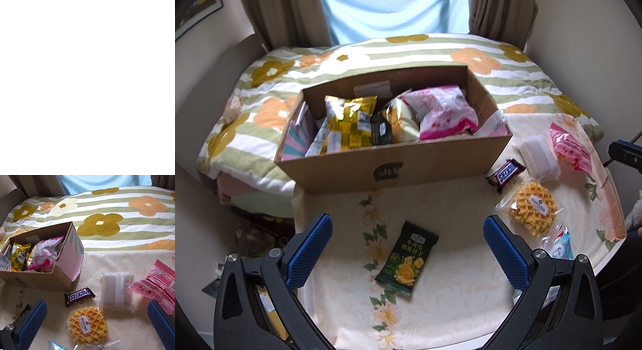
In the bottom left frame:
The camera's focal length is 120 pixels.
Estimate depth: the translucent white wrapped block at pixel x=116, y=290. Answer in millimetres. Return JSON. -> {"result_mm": 254}
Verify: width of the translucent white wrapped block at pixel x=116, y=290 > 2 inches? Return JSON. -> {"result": true}
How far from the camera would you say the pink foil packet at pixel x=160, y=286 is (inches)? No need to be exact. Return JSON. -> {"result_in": 8}
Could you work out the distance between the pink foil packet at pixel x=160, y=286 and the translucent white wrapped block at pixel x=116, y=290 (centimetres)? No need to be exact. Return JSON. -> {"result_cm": 9}
